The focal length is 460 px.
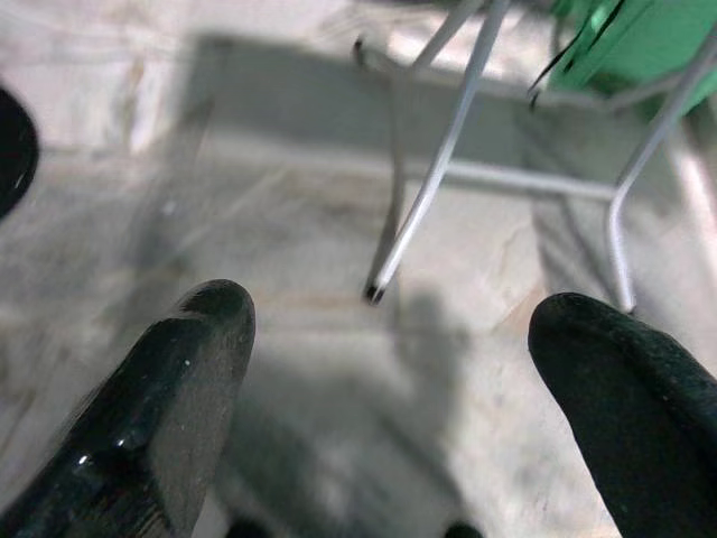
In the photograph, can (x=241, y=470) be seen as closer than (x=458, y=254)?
Yes

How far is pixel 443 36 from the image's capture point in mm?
709

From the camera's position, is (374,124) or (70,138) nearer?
(70,138)

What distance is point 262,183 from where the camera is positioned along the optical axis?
33.50 inches

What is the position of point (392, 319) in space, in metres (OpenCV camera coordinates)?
(0.050, 0.082, 0.795)

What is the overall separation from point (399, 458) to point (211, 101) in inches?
29.17

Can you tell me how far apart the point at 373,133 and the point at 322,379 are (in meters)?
0.511

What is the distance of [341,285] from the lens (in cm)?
80.3

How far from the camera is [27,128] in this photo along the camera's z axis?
776 millimetres

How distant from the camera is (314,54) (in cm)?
98.2

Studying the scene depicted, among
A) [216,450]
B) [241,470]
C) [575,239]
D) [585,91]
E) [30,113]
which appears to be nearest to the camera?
[216,450]

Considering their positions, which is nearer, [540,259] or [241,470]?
[241,470]

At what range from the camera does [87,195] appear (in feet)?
2.579

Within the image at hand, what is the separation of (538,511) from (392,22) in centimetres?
106.0

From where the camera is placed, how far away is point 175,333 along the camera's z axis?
71 millimetres

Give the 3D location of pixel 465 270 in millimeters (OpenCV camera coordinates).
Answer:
(192, -4, 863)

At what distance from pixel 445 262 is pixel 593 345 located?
0.789 m

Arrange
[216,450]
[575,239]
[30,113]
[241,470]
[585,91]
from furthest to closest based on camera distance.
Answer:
[585,91]
[575,239]
[30,113]
[241,470]
[216,450]

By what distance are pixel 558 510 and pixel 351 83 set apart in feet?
2.927

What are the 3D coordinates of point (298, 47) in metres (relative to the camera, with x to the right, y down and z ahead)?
(-0.142, -0.489, 0.978)

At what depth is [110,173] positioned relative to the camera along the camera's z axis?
0.804 metres

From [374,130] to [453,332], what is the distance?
0.444 meters

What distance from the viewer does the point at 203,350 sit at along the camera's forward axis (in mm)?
70
